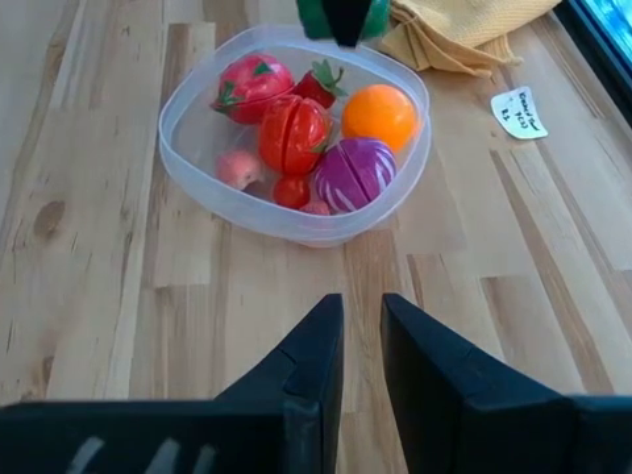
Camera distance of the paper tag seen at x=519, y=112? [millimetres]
Close to 378 millimetres.
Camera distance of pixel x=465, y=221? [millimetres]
Close to 314 millimetres.
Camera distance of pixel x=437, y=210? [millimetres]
Close to 319 millimetres.
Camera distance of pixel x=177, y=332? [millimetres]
Close to 260 millimetres.
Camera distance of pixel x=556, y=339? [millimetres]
Close to 269 millimetres.
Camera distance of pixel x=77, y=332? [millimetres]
Close to 257 millimetres.
